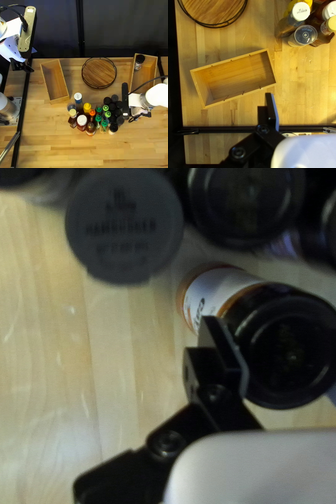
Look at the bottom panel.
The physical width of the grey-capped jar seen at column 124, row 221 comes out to 4 cm.
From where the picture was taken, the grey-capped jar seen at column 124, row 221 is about 14 cm away.
